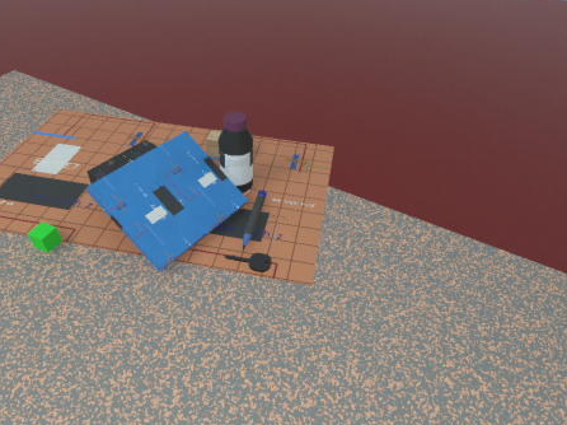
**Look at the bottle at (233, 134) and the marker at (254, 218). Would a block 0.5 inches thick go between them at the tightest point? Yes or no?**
yes

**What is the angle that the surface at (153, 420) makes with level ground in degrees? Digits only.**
0

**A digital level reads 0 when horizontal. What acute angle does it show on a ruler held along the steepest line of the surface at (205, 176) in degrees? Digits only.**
30

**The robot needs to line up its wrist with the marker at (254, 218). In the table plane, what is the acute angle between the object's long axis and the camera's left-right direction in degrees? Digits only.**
79

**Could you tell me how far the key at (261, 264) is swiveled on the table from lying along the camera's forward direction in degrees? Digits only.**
82

